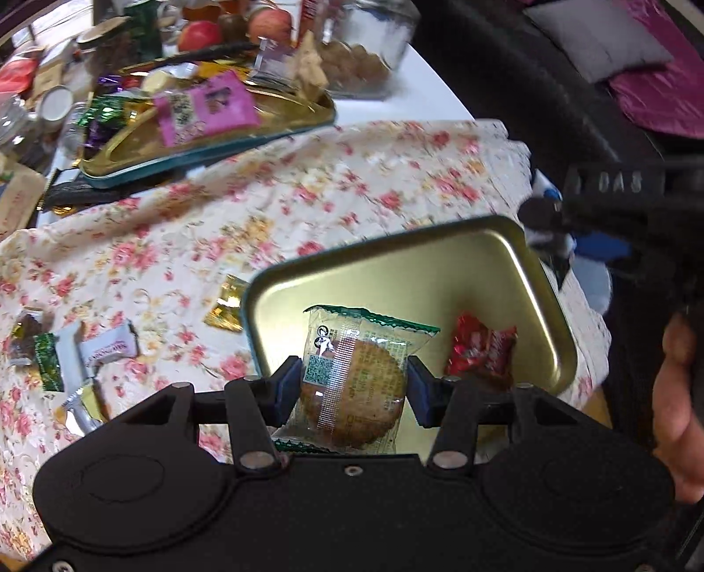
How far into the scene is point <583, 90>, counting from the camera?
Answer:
Approximately 0.525 metres.
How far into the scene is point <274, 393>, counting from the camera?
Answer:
Approximately 0.101 metres.
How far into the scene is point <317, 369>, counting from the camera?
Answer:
Approximately 0.137 metres.
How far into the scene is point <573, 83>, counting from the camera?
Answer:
Approximately 0.527 metres.
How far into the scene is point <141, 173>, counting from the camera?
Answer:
Approximately 0.265 metres.
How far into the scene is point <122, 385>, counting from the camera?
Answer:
Approximately 0.229 metres.
